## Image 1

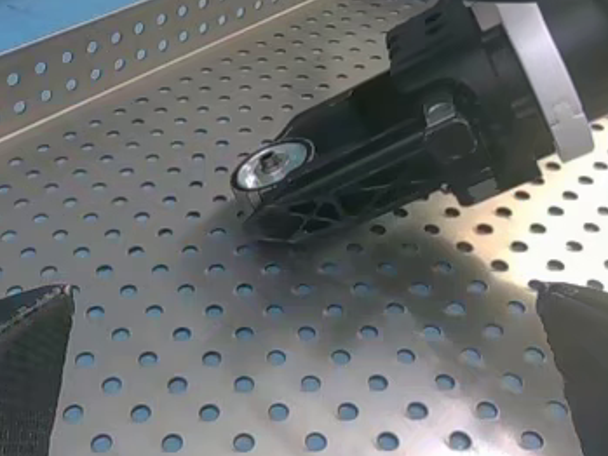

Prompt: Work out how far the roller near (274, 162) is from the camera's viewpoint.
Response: around 0.259 m

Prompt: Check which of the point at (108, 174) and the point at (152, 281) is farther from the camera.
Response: the point at (108, 174)

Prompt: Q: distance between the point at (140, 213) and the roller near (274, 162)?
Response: around 0.060 m

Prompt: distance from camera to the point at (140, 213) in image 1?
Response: around 0.274 m

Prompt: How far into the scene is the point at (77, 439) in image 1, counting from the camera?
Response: around 0.194 m

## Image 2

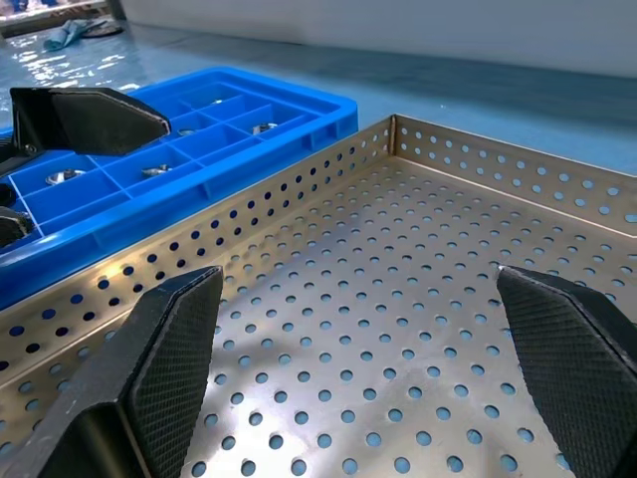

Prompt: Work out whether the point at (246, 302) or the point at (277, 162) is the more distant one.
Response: the point at (277, 162)

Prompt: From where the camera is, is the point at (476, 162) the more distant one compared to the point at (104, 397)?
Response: yes

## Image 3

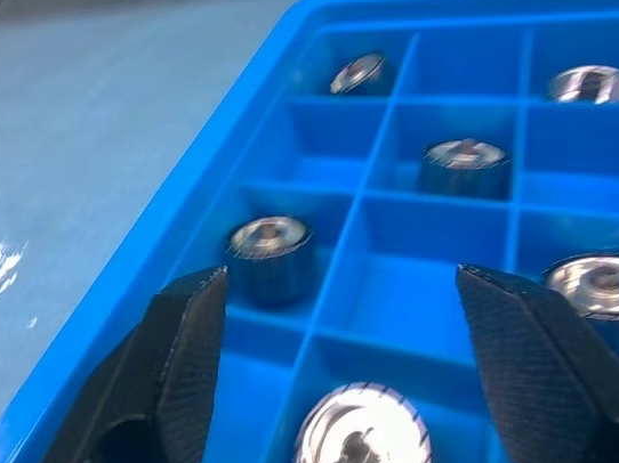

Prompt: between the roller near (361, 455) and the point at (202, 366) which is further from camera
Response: the roller near (361, 455)

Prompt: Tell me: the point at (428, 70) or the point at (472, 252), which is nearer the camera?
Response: the point at (472, 252)

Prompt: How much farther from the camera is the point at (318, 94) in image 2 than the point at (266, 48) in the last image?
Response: 0.130 m

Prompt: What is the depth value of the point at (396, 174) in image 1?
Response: around 0.219 m

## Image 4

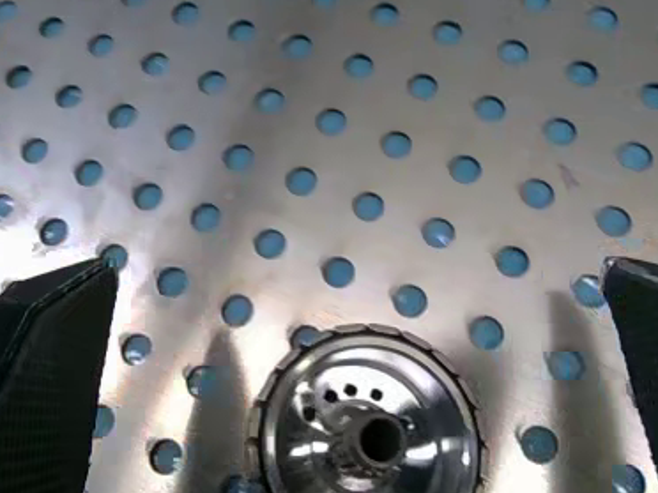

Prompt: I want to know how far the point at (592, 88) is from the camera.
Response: around 0.171 m

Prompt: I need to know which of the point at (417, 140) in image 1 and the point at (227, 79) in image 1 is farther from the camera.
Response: the point at (227, 79) in image 1

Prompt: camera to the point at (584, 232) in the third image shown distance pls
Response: around 0.152 m

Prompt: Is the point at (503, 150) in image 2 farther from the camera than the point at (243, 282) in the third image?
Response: yes

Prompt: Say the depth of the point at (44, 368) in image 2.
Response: around 0.212 m

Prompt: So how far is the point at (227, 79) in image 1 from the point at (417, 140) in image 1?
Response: around 0.170 m

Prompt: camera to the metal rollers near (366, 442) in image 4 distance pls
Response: around 0.121 m

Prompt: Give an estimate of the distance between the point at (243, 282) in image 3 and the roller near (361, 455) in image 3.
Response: around 0.079 m

